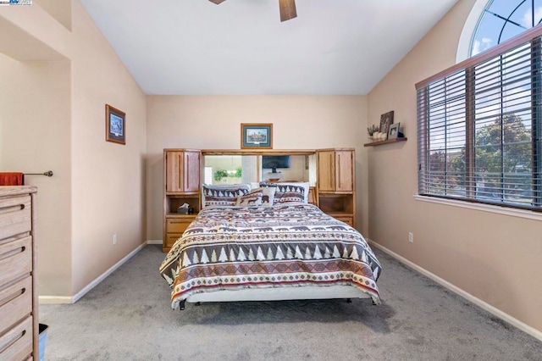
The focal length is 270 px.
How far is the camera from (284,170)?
14.6 ft

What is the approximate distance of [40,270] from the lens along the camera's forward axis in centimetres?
245

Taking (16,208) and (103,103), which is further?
(103,103)

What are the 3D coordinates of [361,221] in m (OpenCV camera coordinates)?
(1.57, 0.71, 4.61)

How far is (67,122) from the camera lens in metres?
2.48

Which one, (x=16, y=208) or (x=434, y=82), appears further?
(x=434, y=82)

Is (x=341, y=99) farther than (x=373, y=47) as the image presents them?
Yes

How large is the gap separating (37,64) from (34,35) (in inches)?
18.9

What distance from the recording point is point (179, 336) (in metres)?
1.96

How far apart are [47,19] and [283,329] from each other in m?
3.16

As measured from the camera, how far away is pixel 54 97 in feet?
8.07

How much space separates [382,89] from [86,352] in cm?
454

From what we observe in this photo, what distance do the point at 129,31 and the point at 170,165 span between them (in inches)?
69.7

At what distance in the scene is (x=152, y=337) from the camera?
193cm

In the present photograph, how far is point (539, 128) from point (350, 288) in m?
1.86

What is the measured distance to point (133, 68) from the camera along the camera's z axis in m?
3.70

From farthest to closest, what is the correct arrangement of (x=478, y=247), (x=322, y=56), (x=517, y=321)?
(x=322, y=56)
(x=478, y=247)
(x=517, y=321)

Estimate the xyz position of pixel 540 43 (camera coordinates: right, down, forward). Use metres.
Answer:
(1.97, -1.00, 1.94)

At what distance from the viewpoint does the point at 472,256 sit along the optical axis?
2.47 m

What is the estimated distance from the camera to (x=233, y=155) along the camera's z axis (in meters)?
4.42

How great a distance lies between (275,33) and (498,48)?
214cm

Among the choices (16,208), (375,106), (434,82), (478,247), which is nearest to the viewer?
(16,208)

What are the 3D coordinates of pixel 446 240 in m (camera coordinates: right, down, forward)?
(1.84, 0.63, 2.78)
